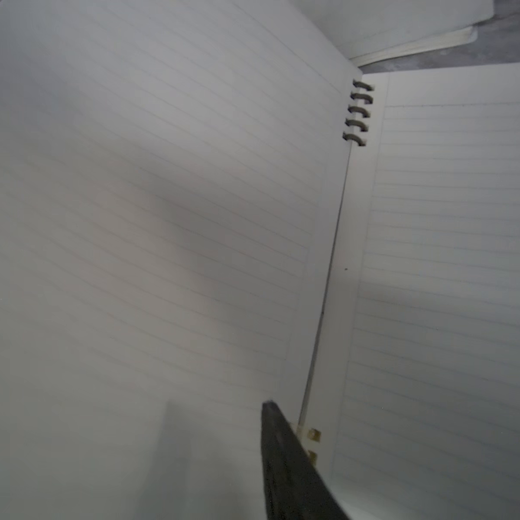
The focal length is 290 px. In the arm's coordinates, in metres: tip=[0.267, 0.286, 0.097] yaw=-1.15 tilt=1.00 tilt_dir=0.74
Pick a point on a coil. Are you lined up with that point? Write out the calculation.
Coil: pixel (361, 109)
Going straight down, the gripper lands at: (289, 417)
Gap right in the image ≈ 0.073 m
Gap up in the image ≈ 0.180 m
Image right, in the arm's axes = (cos(yaw), sin(yaw)) = (cos(-1.15), sin(-1.15)) = (0.408, -0.913)
Image up, in the arm's axes = (-sin(yaw), cos(yaw)) = (0.913, 0.408)
Move = gap right · image right + gap up · image up = 0.073 · (0.408, -0.913) + 0.180 · (0.913, 0.408) = (0.194, 0.007) m
Goal = tip + move = (0.267, 0.286) + (0.194, 0.007) = (0.461, 0.293) m
Length of the move = √(0.194² + 0.007²) = 0.194 m
Lined up (within 0.02 m)? 0.194 ≥ 0.02, so no
